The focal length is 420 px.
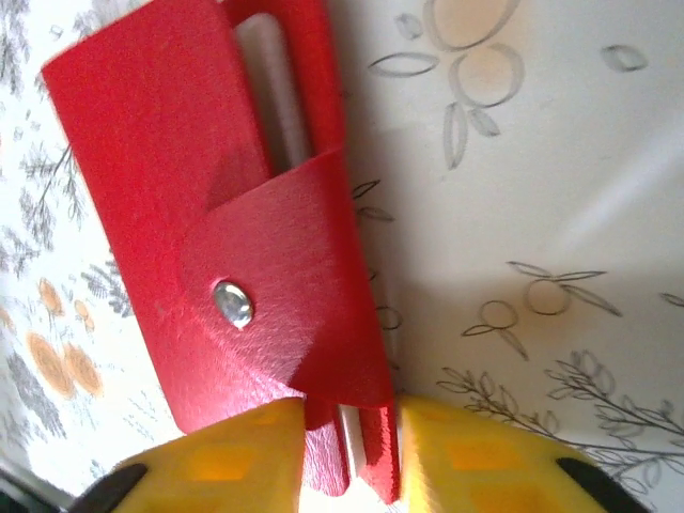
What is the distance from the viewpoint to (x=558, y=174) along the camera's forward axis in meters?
0.061

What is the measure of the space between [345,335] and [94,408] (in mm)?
192

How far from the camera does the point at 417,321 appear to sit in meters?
0.084

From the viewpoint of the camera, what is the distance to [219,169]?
76 mm

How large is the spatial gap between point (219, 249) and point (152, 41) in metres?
0.039

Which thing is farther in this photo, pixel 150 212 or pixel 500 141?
pixel 150 212

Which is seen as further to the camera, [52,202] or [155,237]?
[52,202]

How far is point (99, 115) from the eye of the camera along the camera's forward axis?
0.090 metres

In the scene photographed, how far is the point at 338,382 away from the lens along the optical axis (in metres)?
0.078

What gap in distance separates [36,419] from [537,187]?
0.336 metres

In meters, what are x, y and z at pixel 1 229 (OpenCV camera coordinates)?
(-0.153, -0.012, 0.184)

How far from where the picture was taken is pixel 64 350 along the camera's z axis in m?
0.198

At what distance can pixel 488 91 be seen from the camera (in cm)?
6.2

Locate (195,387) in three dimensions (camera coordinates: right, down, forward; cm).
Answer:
(-4.0, 3.5, 11.2)

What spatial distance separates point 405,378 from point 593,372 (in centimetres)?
3.7

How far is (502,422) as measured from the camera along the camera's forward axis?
2.94 inches

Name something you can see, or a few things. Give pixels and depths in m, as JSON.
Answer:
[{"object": "card holder", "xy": [182, 181], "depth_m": 0.082}]
